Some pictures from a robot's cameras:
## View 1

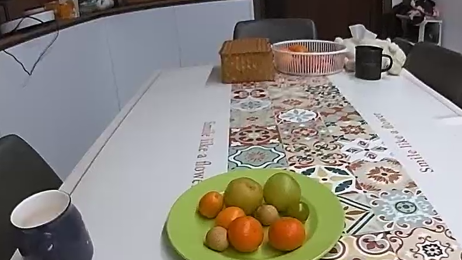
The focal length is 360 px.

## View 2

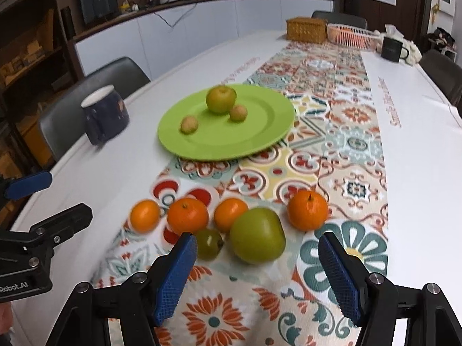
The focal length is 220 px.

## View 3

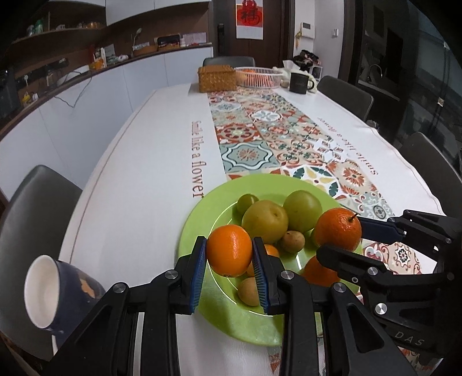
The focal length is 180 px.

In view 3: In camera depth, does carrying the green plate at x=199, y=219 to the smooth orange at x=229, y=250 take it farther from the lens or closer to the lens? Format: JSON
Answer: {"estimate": "closer"}
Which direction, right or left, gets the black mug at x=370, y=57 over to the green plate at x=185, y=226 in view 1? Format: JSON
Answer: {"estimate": "left"}
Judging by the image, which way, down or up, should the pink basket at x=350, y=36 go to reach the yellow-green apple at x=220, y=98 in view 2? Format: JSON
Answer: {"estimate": "down"}
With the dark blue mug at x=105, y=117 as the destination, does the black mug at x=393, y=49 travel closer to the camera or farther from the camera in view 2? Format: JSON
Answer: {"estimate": "closer"}
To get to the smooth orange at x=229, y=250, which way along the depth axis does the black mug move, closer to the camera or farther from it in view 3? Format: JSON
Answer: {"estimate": "closer"}
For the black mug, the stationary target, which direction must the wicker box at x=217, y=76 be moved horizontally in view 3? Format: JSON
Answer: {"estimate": "right"}
